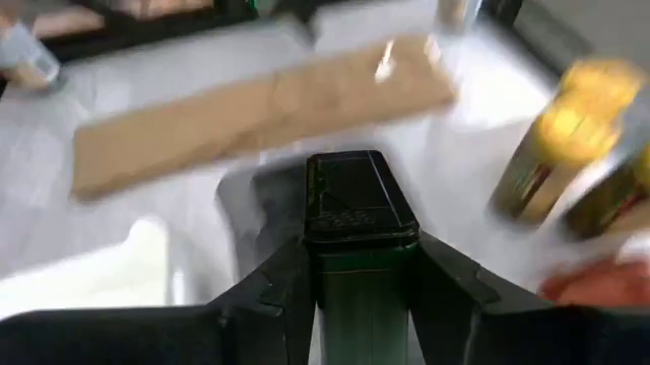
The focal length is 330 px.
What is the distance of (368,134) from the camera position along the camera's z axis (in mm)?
387

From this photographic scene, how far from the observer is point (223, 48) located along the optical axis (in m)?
0.511

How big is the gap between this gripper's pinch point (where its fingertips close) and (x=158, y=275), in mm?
167

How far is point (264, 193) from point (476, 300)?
0.198 meters

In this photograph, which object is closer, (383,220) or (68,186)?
(383,220)

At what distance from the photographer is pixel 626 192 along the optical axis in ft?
0.753

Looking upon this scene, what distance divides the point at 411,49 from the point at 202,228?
354 millimetres

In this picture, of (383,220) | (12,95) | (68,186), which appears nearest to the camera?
(383,220)

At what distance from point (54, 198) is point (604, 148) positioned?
50.7 cm

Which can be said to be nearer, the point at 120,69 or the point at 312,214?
the point at 312,214

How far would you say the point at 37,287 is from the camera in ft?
0.826

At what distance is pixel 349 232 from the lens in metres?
0.086

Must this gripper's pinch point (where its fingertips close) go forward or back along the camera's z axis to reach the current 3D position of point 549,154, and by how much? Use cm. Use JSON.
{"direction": "forward", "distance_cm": 11.5}

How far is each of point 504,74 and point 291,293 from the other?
46.9 centimetres

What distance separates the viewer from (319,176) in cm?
11.4

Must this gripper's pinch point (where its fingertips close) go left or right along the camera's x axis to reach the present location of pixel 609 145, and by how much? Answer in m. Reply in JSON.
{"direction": "right", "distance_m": 0.172}

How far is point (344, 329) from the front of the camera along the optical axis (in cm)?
9.1

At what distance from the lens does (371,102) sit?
407 millimetres

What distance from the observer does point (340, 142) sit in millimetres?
383

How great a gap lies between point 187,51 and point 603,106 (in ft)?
1.729

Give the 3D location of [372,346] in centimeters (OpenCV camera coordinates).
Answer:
(1.2, 4.6, 9.3)

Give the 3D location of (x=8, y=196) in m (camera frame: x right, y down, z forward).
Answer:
(-0.361, 0.014, 0.365)

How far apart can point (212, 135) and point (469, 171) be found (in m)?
0.291

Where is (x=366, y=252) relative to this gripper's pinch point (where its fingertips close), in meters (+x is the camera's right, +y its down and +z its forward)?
(-0.002, -0.001, -0.025)

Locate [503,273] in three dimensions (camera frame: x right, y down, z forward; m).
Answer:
(0.149, 0.078, 0.284)

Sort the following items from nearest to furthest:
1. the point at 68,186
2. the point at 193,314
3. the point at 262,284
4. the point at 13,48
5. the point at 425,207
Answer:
the point at 193,314 < the point at 262,284 < the point at 425,207 < the point at 68,186 < the point at 13,48

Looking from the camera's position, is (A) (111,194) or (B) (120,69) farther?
(B) (120,69)
